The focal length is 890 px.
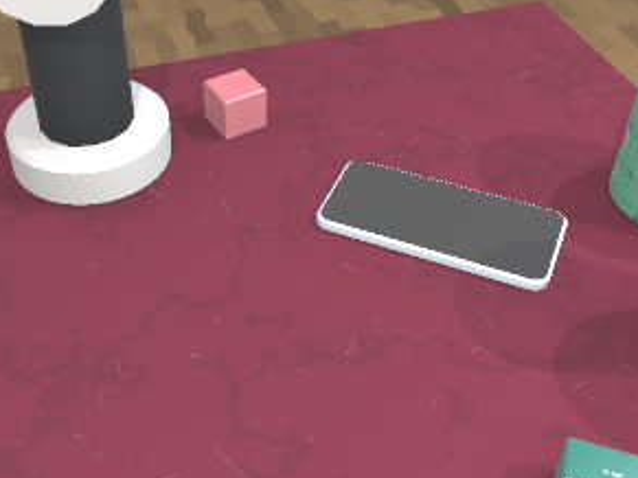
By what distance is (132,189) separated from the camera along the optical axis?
59.6 cm

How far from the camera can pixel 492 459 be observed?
1.533 feet

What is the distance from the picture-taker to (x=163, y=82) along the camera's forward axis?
0.71 metres

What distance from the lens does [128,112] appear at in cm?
59.6

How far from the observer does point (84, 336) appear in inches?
20.07

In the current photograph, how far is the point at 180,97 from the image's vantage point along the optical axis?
0.69 metres

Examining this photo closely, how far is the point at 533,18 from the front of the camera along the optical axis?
0.79m

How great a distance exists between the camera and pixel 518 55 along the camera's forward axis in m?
0.75

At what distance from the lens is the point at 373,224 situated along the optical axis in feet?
1.90
